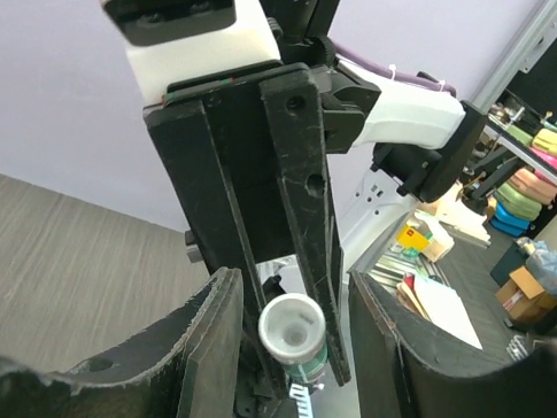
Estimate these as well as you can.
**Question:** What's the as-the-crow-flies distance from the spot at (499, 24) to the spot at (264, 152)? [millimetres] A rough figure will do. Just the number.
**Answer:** 698

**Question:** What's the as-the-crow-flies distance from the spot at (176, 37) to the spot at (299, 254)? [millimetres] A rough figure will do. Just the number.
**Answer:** 96

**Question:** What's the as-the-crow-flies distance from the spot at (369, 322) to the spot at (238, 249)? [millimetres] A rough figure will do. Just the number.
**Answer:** 96

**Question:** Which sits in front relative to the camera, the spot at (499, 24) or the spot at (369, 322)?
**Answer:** spot at (369, 322)

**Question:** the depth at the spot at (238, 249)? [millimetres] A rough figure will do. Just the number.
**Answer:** 190

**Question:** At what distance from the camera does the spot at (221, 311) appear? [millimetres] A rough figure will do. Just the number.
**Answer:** 105

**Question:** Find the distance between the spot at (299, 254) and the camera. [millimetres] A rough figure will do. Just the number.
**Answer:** 183

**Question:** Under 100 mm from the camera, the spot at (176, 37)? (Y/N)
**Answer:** N

